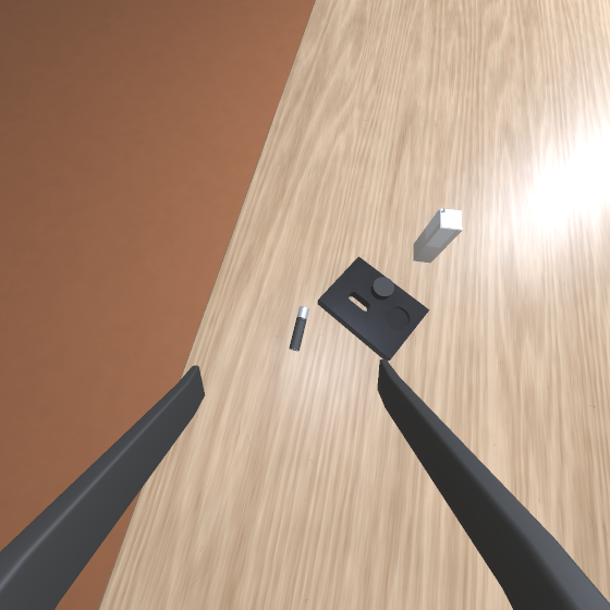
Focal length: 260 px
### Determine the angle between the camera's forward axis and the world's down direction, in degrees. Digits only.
18

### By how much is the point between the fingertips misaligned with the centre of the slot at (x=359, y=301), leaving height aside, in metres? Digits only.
0.100

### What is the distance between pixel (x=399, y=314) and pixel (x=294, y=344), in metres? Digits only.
0.108

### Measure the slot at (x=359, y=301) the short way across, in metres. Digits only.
0.010

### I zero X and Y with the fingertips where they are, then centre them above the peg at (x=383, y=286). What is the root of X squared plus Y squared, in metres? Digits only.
0.123

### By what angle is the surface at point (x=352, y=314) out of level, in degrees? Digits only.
0

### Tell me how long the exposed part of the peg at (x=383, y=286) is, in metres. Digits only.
0.010

